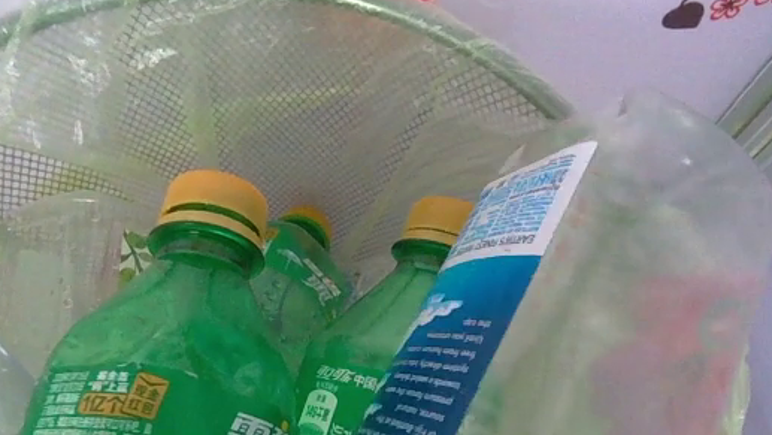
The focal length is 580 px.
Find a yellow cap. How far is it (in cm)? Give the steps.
Position in the image: (221, 199)
Endpoints: (168, 192), (266, 215)
Span in pixels = sqrt((266 - 168)^2 + (215 - 192)^2) = 101 px
Real span ≈ 2.7 cm
Depth = focal length * real span / span in pixels = 580 * 2.7 / 101 = 15.5 cm
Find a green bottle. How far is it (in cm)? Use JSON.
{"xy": [162, 413], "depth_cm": 12.4}
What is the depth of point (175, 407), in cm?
12.5
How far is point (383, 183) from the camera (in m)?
0.242
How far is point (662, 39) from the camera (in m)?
0.349
